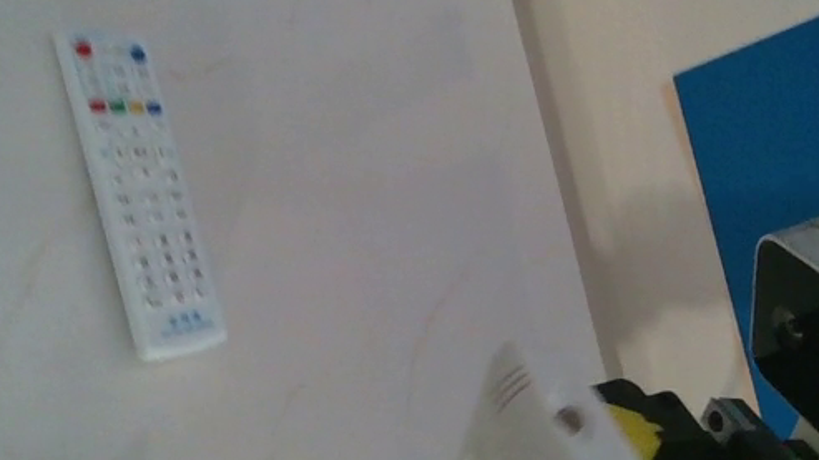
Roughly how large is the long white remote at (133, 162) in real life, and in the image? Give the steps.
Actual size ≈ 18.2 cm
Edge pixels: (98, 32), (185, 355)
Apparent size = √((185 - 98)² + (355 - 32)²) = 335 px
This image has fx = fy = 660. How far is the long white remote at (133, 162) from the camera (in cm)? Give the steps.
Depth = focal length × actual size / apparent size = 660 × 18.2 / 335 = 35.9 cm
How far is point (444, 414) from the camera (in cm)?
51.2
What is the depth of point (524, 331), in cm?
61.7
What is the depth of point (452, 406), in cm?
52.1
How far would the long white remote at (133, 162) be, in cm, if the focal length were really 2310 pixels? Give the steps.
Depth = focal length × actual size / apparent size = 2310 × 18.2 / 335 = 125.5 cm
